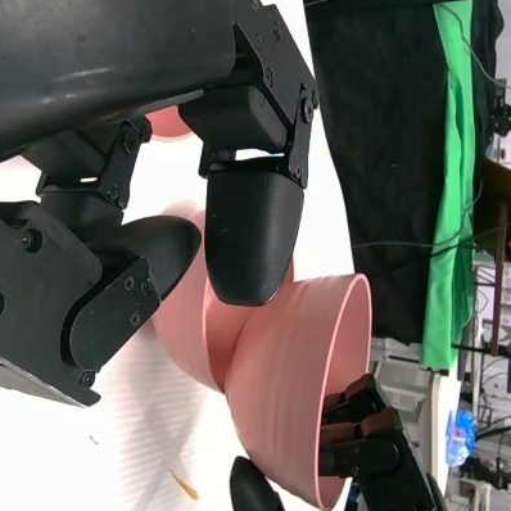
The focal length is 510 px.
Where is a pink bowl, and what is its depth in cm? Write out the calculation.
Pixel: (302, 351)
Edge pixels: (275, 480), (316, 279)
Size in pixels = sqrt((316 - 275)^2 + (480 - 279)^2) = 205 px
True size ≈ 10.0 cm
Depth = focal length * true size / size in pixels = 510 * 10.0 / 205 = 24.9 cm
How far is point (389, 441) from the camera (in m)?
0.24
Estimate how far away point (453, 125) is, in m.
0.87
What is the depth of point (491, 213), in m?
1.20
